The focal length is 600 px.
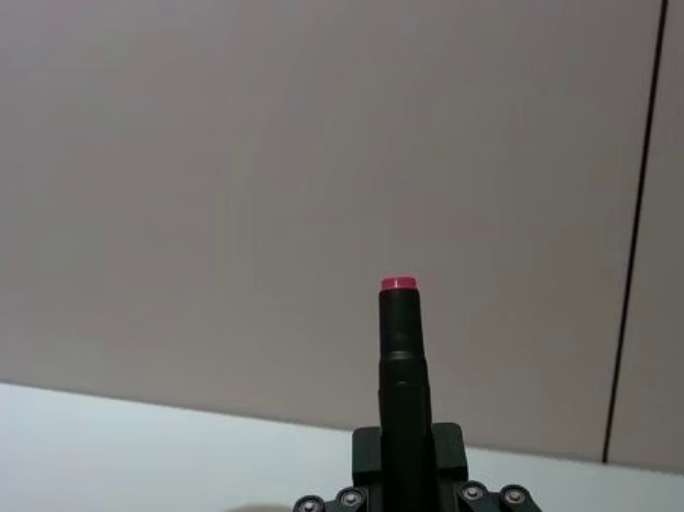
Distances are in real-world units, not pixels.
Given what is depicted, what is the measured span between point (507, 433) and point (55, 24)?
1.716 feet

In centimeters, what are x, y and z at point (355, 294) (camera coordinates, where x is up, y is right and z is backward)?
(-3.4, 1.3, -51.6)

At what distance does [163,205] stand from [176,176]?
0.032 meters

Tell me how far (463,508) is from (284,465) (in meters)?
0.406

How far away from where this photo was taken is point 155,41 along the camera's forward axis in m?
0.500

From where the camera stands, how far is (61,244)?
0.601m

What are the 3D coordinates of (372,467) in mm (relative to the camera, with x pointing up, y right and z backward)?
(-52, 8, -146)

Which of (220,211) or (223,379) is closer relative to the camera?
(220,211)

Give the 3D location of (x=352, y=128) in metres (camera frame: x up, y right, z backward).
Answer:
(0.100, 0.009, -0.470)

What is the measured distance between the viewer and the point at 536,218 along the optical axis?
446 millimetres

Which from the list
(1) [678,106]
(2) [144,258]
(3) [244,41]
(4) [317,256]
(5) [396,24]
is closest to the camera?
(1) [678,106]

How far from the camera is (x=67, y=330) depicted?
63.4cm

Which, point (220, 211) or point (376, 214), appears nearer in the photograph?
point (376, 214)

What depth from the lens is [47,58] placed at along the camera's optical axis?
1.768 ft

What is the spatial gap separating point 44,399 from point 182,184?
11.61 inches

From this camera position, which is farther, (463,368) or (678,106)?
(463,368)

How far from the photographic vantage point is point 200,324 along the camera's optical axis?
1.895 ft

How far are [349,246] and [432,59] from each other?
163 mm

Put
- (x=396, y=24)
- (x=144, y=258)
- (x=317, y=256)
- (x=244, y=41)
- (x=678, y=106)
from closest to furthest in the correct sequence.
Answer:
(x=678, y=106) → (x=396, y=24) → (x=244, y=41) → (x=317, y=256) → (x=144, y=258)

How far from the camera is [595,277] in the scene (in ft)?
1.462

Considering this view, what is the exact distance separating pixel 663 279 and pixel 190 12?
420 mm

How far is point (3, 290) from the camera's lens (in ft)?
2.113

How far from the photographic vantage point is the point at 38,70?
1.790 feet
